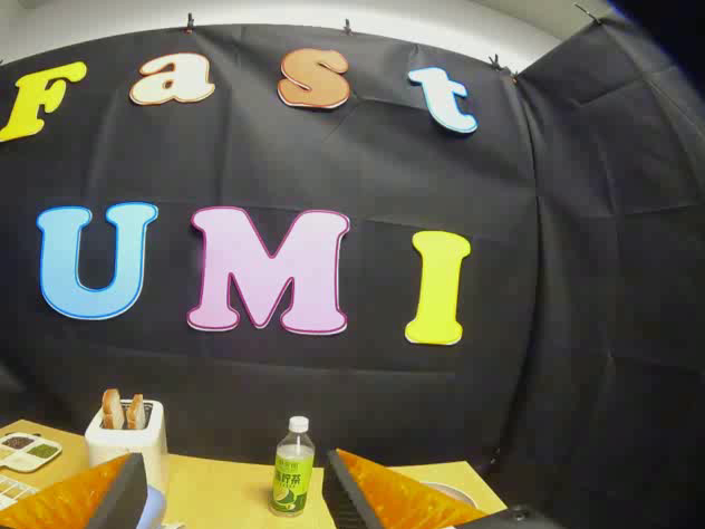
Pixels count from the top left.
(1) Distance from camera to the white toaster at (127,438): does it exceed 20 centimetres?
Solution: yes
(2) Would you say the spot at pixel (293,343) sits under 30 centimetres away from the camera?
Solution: no
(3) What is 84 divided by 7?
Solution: 12
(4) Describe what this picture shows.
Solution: Two orange-padded gripper fingers point toward a table with a white toaster holding bread, a bottle and some dishes, in front of a black cloth with colourful letters spelling "Fast UMI".
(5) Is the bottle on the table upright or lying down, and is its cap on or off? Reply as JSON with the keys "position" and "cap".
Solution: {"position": "upright", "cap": "on"}
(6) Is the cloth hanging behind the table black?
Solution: Yes, it's black.
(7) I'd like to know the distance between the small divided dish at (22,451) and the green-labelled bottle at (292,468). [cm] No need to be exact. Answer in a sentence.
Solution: The distance separating the small divided dish at (22,451) and the green-labelled bottle at (292,468) is roughly 56 centimetres.
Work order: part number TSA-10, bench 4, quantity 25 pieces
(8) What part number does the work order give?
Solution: TSA-10
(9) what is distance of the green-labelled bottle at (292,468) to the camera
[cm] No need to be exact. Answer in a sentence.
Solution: Looking through the camera, the green-labelled bottle at (292,468) is about 44 centimetres away.
